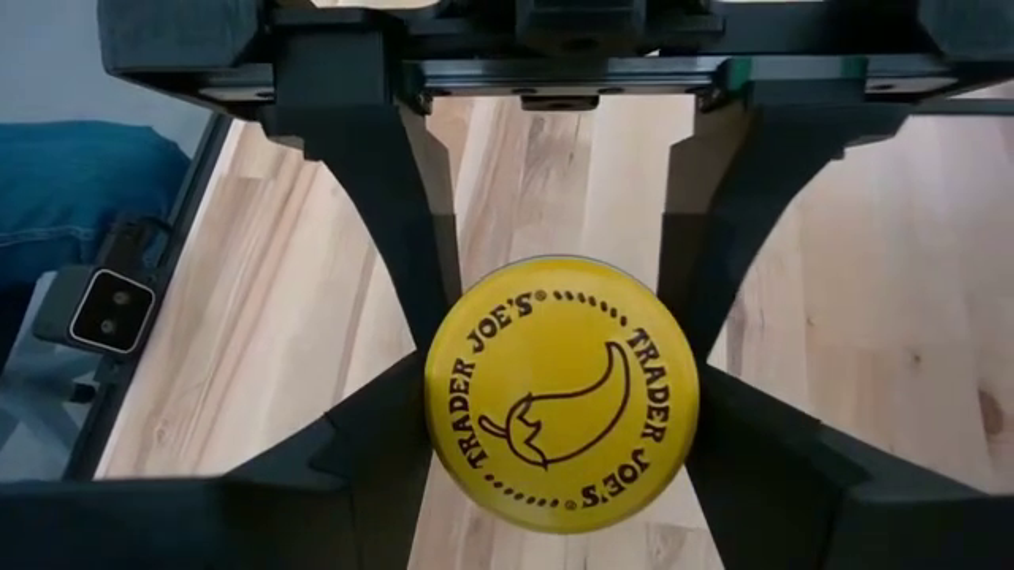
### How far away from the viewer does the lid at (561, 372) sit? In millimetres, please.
88 millimetres

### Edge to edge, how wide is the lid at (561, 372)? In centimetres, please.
4.6 centimetres

